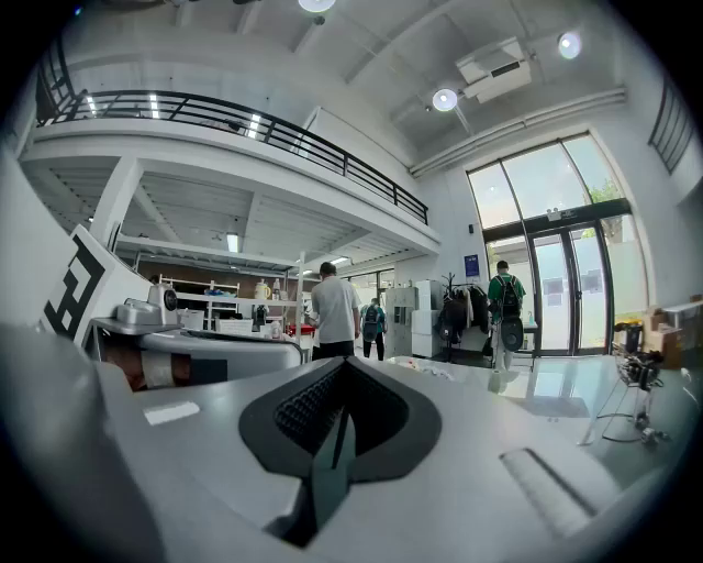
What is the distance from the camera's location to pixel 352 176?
8.777 ft

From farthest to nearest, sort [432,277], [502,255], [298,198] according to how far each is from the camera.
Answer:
[432,277], [502,255], [298,198]

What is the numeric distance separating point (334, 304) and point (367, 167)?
263.4cm

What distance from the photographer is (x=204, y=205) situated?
2.082 metres

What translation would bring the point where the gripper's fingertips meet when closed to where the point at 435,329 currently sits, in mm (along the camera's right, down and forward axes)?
(1860, 1075, 3097)

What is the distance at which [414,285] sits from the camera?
13.641ft

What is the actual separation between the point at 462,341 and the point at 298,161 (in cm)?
423.1

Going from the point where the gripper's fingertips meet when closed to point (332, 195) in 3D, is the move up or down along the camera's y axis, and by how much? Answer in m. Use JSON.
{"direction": "up", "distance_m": 1.106}

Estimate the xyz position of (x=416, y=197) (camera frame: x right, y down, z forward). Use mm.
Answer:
(1845, -2116, 4039)

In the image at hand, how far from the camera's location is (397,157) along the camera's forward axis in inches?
149.34

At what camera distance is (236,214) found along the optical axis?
2.516 meters

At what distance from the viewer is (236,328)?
1406mm

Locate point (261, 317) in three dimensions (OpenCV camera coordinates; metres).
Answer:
(-3.023, 1.443, 5.375)

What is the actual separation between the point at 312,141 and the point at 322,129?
626mm

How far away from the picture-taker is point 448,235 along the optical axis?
138.75 inches

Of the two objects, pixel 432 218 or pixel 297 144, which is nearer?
pixel 297 144

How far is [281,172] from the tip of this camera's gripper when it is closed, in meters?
2.096

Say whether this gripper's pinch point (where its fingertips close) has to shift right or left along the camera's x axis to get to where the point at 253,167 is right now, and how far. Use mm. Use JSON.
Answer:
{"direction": "left", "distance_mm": 996}

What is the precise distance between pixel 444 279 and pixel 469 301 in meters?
0.940

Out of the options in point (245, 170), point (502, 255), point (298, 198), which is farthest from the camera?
point (502, 255)

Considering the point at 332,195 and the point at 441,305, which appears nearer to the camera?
the point at 332,195

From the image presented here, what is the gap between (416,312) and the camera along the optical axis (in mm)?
3453

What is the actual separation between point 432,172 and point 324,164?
132.50 inches

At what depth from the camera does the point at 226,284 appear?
5344mm

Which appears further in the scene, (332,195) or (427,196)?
(427,196)

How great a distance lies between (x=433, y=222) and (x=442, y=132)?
272.2 cm

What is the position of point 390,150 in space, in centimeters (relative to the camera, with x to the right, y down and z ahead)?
(108.0, -321.3, 357.9)
